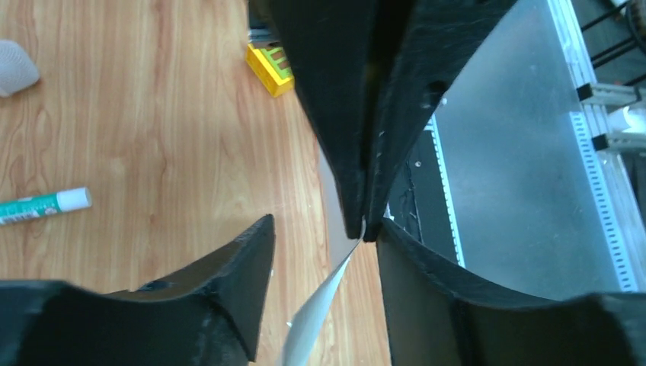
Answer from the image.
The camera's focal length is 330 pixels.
Q: If I wanted my jaws lined up with the small glue stick, how far would I slide sideways?
(1) left 26.9 cm
(2) right 26.9 cm
A: (1)
Q: If the gripper moves 3.8 cm in the direction it points, is it still short of the small glue stick, or not?
(1) No
(2) Yes
A: (2)
